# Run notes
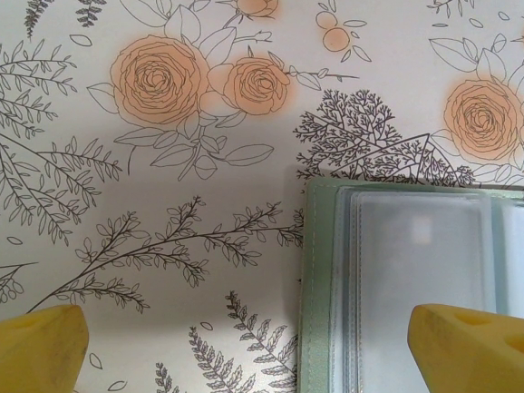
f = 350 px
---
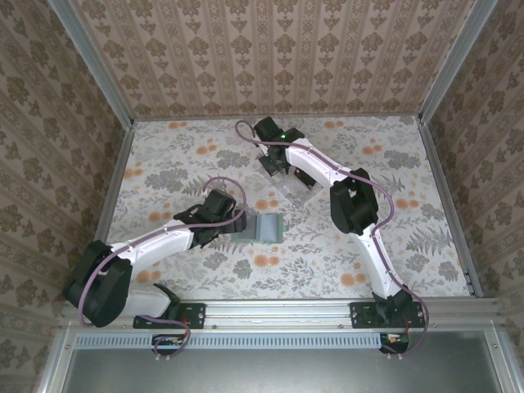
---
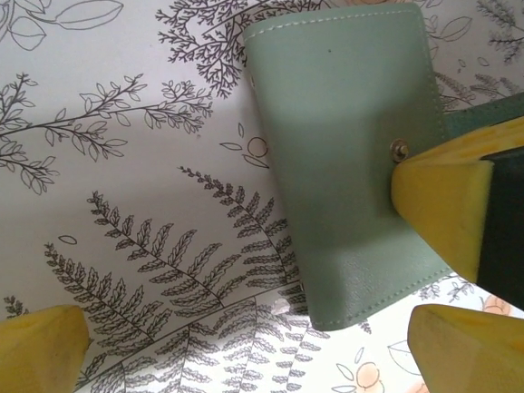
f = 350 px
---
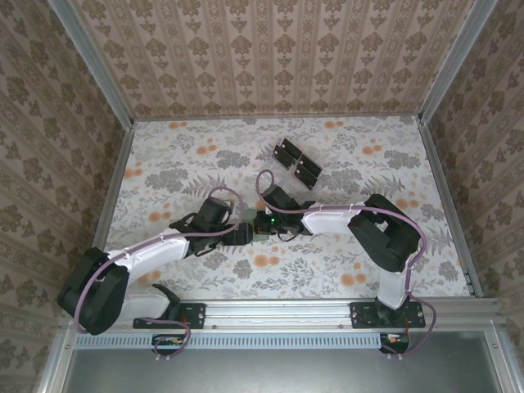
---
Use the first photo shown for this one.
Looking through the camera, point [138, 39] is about 14.6 cm away.
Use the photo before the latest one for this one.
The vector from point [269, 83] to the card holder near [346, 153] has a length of 3.5 cm.
